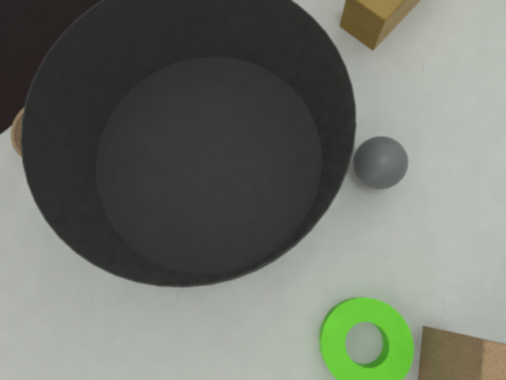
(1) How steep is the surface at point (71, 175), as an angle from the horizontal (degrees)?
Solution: 81
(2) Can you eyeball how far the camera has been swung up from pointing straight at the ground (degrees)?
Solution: 14
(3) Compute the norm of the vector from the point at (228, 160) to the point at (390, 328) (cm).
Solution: 18.4
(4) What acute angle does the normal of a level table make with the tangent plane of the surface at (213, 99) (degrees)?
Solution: 90
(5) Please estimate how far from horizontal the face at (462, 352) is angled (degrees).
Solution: 90
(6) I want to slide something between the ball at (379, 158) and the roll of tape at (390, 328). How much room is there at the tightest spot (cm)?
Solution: 8.5
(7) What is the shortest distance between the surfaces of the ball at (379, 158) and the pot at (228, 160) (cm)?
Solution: 1.9
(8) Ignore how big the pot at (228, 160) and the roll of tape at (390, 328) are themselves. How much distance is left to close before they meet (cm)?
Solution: 5.8
